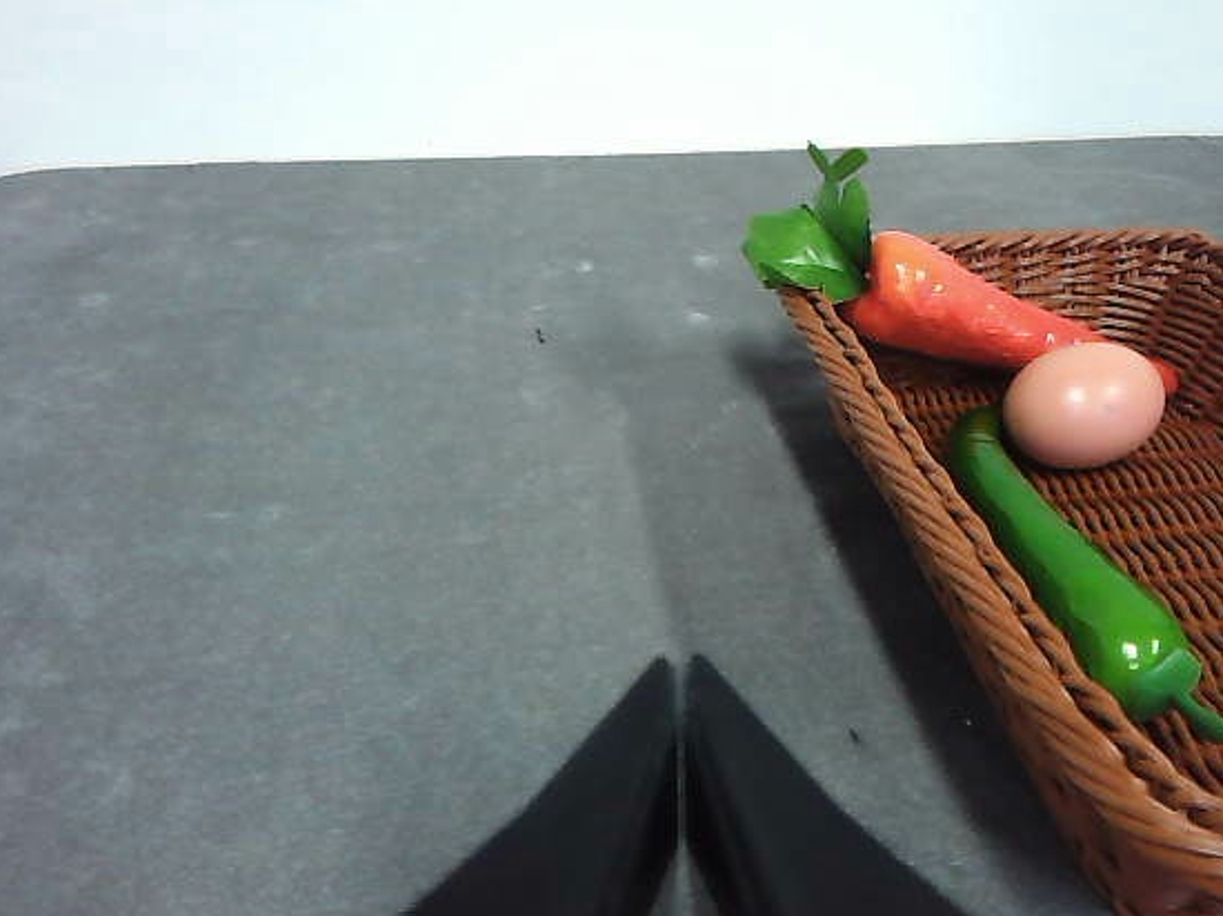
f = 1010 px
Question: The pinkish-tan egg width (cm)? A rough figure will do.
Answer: ~5 centimeters.

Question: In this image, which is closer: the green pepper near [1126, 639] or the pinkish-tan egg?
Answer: The green pepper.

